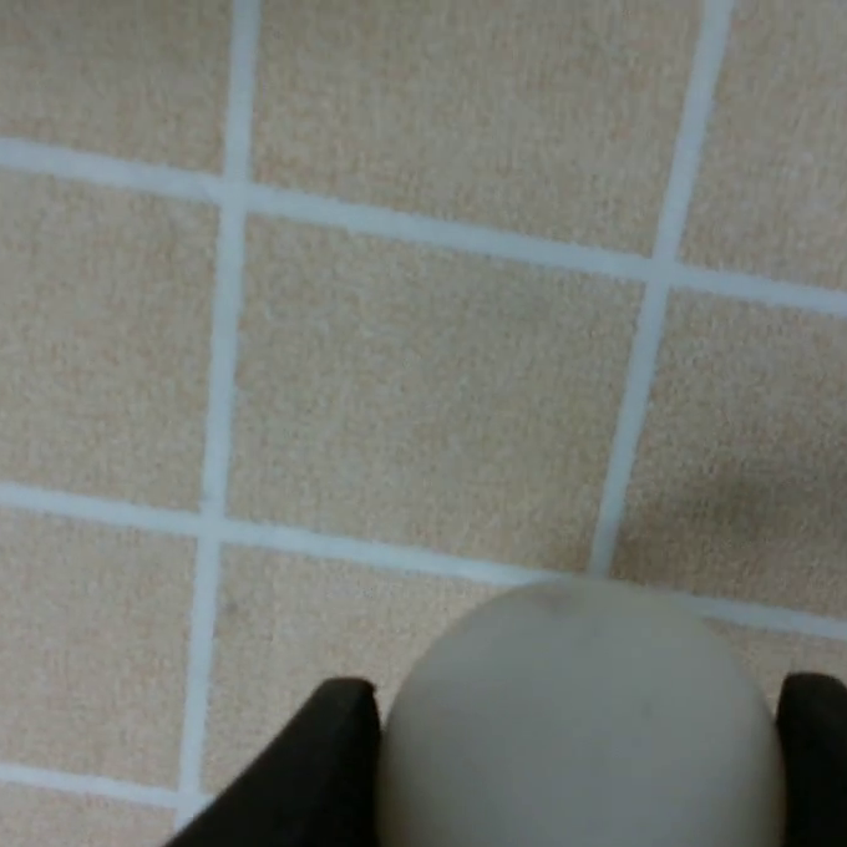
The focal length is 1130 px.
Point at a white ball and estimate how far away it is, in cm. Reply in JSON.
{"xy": [581, 761], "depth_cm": 9.9}
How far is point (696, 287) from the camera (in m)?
0.13
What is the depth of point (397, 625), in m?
0.14
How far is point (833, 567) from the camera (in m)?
0.14
